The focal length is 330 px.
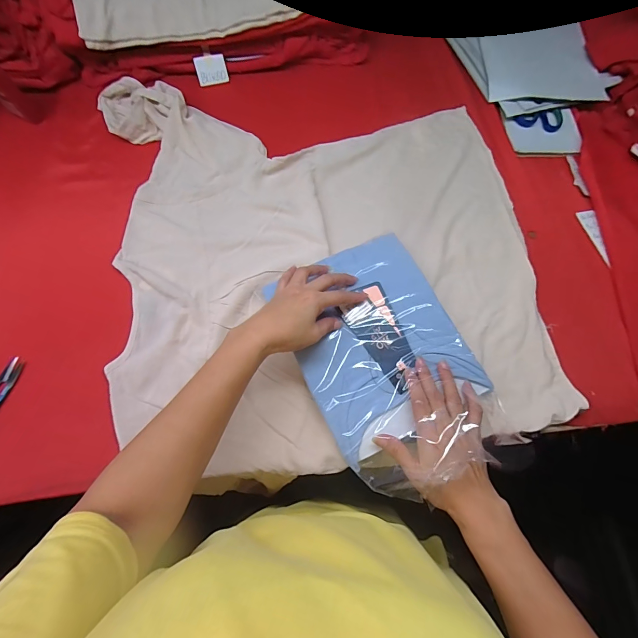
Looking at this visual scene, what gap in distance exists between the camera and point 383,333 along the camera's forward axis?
1.373 ft

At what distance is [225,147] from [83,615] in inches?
22.81

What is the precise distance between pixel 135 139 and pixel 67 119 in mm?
138

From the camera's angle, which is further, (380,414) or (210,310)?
(210,310)

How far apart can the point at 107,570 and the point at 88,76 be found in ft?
2.471

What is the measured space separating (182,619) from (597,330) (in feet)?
1.869

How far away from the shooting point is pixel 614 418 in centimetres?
43.0

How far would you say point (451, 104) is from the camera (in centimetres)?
59.9

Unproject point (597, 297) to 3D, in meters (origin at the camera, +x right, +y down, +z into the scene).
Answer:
(0.408, -0.032, 0.482)

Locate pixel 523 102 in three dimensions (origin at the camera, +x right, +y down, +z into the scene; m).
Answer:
(0.363, -0.385, 0.586)

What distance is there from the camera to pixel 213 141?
1.793ft

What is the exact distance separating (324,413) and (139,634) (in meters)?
0.253

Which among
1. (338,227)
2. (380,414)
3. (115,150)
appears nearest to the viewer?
(380,414)

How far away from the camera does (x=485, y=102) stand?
1.947 feet

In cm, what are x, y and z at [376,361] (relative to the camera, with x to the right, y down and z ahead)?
(7.2, 5.3, 41.0)

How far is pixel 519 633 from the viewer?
27.4 centimetres

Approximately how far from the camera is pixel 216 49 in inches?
23.13

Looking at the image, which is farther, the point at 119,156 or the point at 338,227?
the point at 119,156

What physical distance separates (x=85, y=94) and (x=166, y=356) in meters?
0.523

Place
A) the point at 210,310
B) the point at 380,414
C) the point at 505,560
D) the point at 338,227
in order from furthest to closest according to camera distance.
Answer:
1. the point at 338,227
2. the point at 210,310
3. the point at 380,414
4. the point at 505,560

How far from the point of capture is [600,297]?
0.483m

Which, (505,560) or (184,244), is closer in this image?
(505,560)

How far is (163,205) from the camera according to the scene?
0.515 meters
